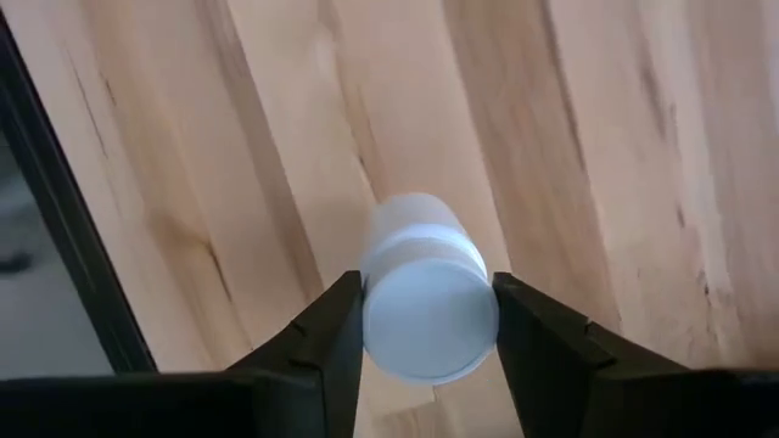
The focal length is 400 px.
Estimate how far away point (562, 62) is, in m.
0.173
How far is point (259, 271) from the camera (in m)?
0.195
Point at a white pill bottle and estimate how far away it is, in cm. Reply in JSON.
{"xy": [420, 274], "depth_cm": 9.3}
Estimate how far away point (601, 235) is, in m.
0.187
